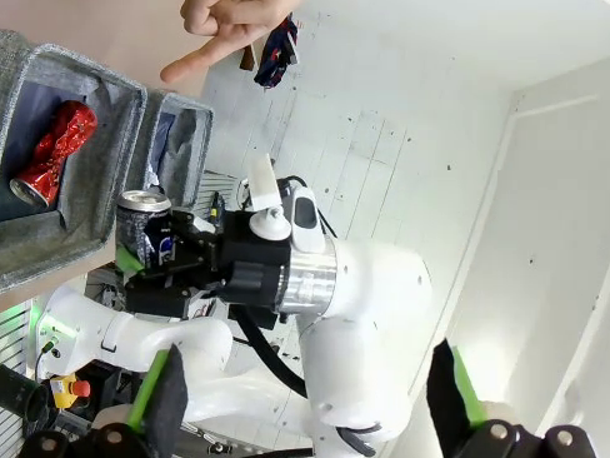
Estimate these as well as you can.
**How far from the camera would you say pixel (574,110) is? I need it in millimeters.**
About 2624 mm.

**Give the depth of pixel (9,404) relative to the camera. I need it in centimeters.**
About 65.5 cm.

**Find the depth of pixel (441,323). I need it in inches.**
About 155.4 in.

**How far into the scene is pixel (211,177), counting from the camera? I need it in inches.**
About 90.5 in.

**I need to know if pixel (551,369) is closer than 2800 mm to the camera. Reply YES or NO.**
YES.

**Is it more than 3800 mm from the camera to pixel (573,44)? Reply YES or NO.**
NO.

